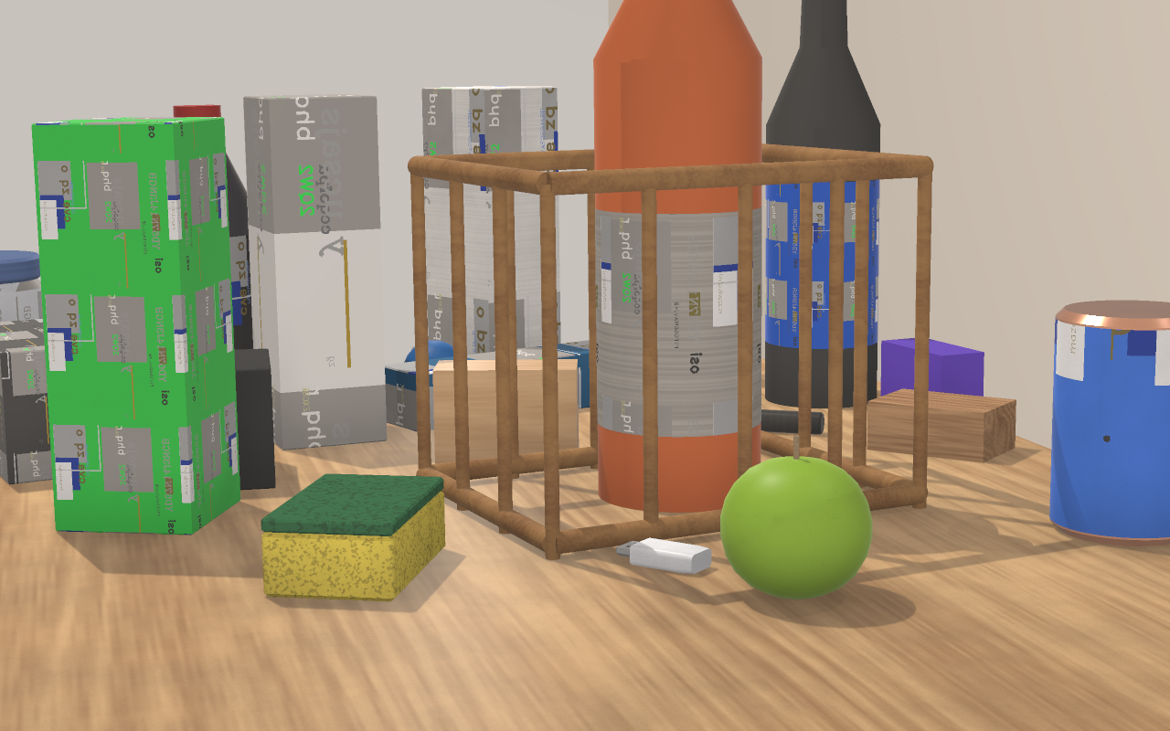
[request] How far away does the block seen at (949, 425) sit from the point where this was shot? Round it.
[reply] Approximately 110 cm.
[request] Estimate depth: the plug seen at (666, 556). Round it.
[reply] Around 87 cm.
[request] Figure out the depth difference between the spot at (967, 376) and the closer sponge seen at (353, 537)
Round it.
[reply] 35 cm.
